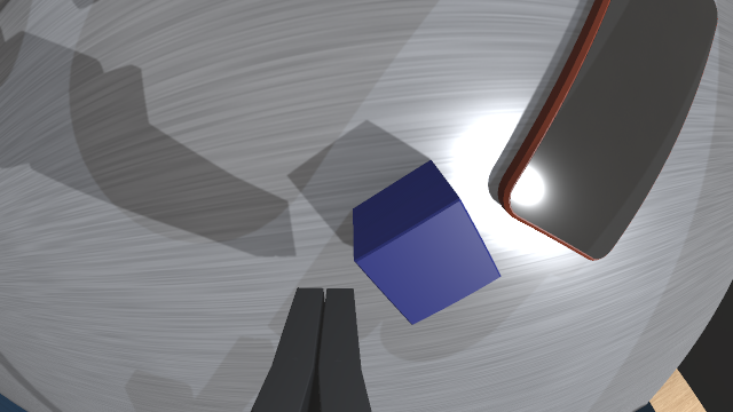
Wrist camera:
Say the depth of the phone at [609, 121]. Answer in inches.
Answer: 3.5 in
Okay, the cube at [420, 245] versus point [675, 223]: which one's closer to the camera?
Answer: the cube at [420, 245]
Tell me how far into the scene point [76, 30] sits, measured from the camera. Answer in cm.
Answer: 7.0 cm
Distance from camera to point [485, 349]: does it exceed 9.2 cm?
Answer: yes
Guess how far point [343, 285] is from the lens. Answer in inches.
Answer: 4.9 in
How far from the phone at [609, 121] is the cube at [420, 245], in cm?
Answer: 8.6 cm
